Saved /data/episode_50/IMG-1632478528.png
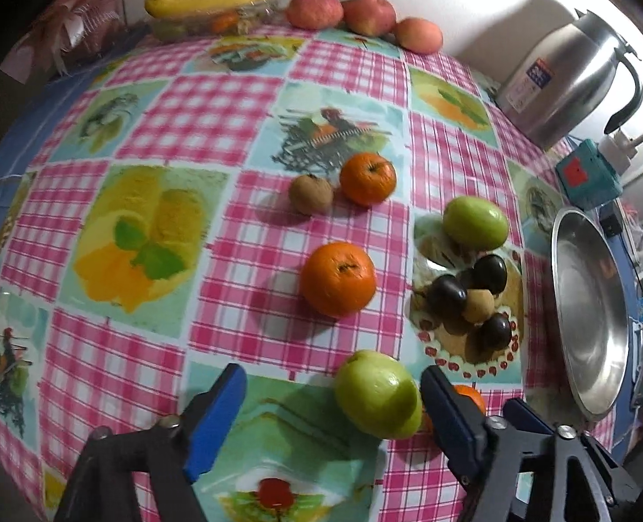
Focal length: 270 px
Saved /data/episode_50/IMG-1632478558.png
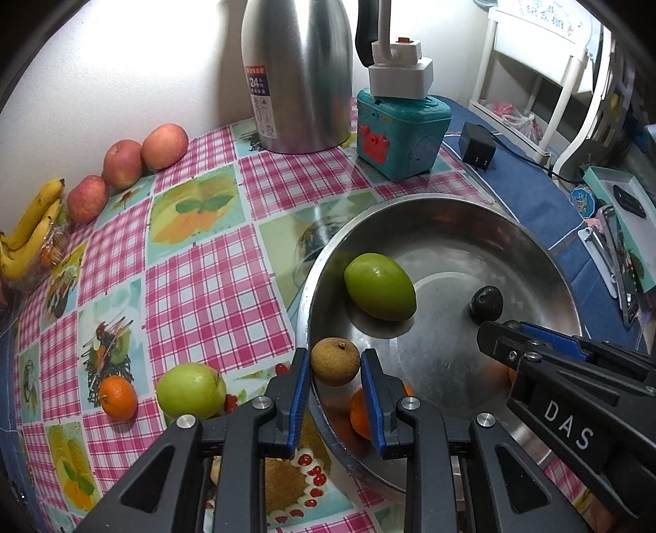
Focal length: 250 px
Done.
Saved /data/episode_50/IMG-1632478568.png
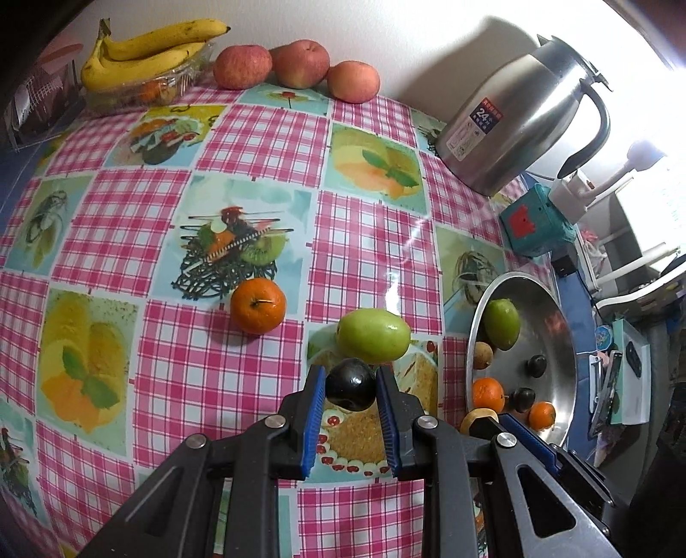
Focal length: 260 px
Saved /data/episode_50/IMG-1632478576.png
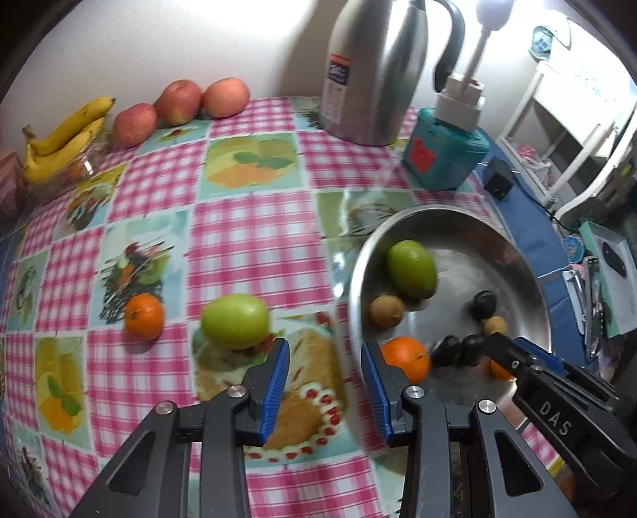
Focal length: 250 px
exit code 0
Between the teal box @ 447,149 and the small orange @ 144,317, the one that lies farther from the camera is the teal box.
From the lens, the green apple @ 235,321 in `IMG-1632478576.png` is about 14.8 cm away.
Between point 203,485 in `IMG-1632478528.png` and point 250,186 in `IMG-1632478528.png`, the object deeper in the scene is point 250,186 in `IMG-1632478528.png`.
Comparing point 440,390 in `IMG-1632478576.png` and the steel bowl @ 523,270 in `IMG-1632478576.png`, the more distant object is the steel bowl @ 523,270 in `IMG-1632478576.png`.
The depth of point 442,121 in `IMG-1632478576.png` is 21.8 cm.
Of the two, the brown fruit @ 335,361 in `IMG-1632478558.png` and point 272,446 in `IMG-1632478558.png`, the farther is the brown fruit @ 335,361 in `IMG-1632478558.png`.
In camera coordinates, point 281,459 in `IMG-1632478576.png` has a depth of 13.3 cm.
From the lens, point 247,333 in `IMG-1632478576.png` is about 14.8 cm away.
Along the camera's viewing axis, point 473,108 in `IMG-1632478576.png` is 17.9 cm out.
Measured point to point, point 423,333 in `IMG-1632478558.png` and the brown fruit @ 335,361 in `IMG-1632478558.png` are 8.8 cm apart.
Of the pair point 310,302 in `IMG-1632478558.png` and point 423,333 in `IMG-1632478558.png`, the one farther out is point 423,333 in `IMG-1632478558.png`.
